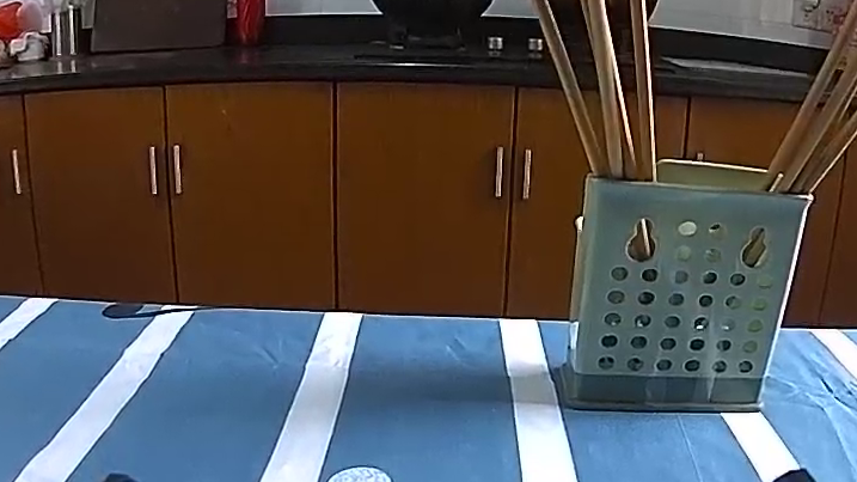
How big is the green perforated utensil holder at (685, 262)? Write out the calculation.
True span: about 15.5 cm
Opposite edges: (671, 409), (701, 163)
Apparent span = sqrt((701 - 671)^2 + (409 - 163)^2) = 248 px
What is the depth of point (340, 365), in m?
0.478
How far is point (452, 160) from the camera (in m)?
1.529
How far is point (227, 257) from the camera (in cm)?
158.9
